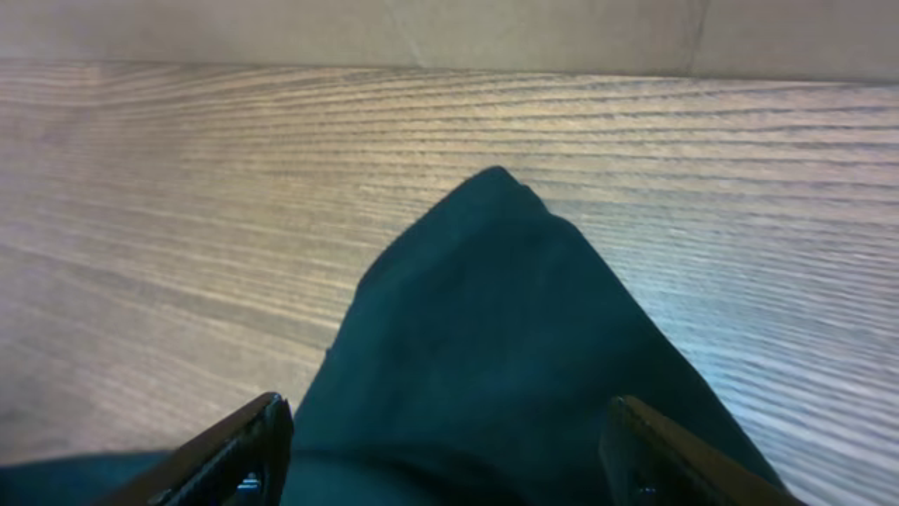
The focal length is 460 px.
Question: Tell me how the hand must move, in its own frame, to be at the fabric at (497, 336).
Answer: Right 2.2 centimeters, down 4.5 centimeters, forward 9.4 centimeters.

